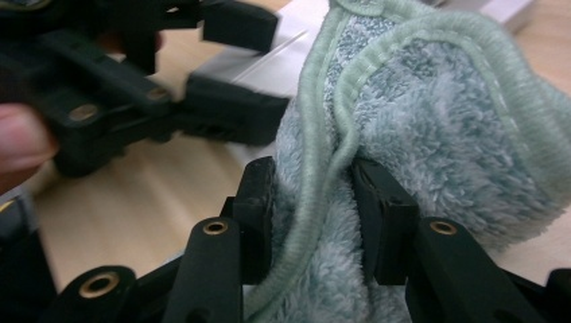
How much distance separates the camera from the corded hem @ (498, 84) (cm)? Approx. 7.6 cm.
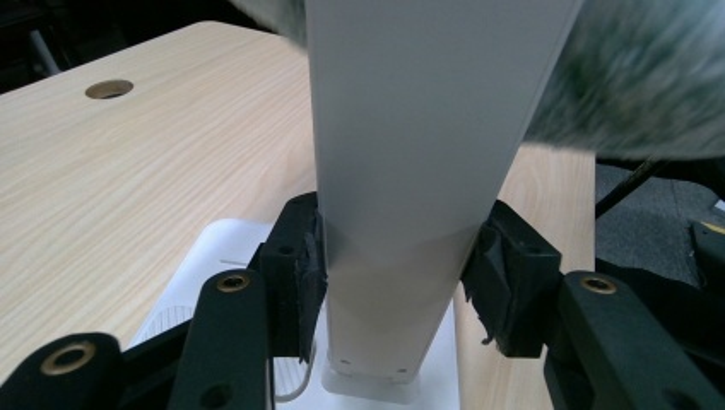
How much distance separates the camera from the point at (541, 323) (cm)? Approx. 7.9 cm.
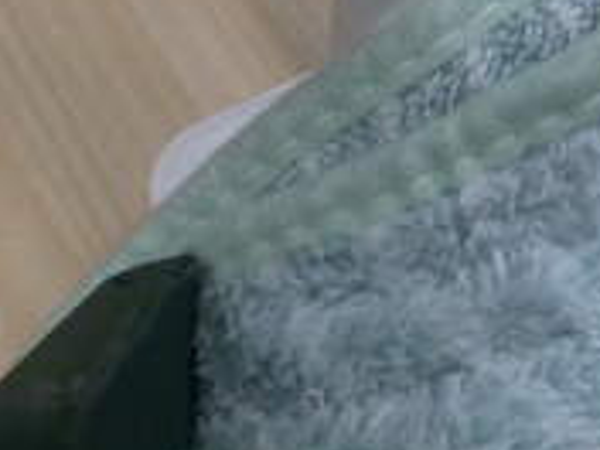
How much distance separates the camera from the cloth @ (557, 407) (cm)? Approx. 8.6 cm.
